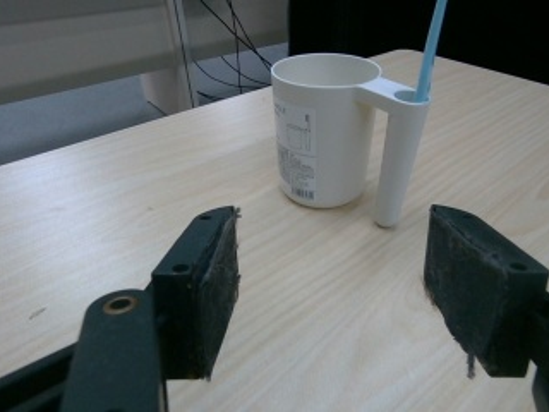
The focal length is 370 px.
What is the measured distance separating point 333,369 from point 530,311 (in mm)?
135

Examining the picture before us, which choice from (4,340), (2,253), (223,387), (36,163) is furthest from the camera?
(36,163)

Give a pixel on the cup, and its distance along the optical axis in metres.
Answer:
(323,129), 0.240 metres

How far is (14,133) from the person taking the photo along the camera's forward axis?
1920 millimetres

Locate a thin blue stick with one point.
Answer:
[431,52]

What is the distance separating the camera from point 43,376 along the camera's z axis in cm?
6.5

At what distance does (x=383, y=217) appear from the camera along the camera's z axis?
258mm

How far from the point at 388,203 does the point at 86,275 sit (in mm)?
201

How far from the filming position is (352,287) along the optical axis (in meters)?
0.225

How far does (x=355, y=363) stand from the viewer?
0.612 ft

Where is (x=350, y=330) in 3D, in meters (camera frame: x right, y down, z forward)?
(0.042, 0.068, 0.202)

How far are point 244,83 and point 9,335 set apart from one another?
2081 mm

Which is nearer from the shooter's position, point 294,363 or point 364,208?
point 294,363

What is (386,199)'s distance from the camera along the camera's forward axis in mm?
249

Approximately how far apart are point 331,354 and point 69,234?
20.1 centimetres

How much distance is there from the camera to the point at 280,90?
0.242 meters

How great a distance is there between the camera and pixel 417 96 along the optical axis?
208 millimetres

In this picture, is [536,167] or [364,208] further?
[536,167]

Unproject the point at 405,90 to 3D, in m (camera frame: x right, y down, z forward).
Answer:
(0.079, -0.069, 0.217)
